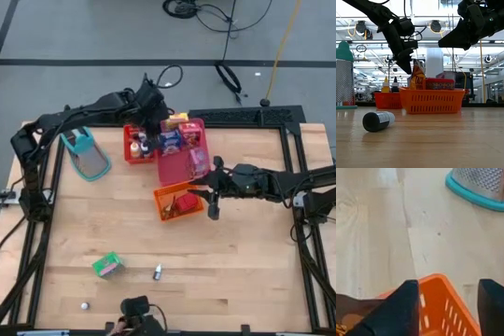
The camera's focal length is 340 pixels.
1. is the surface at 470,243 nearer to camera compared to the surface at 383,334
Write 1 for yes and 0 for no.
0
2. Need depth of the surface at 451,263 from the camera. Tell me briefly.
I'd estimate 0.380 metres.
3. How far back from the lens is the surface at 467,253? Tell me briefly.
That's 0.393 metres.
4. What's the distance between the surface at 404,326 and the surface at 470,243? Tell me briefly.
Estimated: 0.341 metres.
5. Please tell me the depth of the surface at 459,307 as seen from the camera. Tell me briefly.
Roughly 0.255 metres from the viewpoint.
6. How far is the surface at 482,236 from me, looking through this camera? Tell me briefly.
Looks like 0.417 metres.
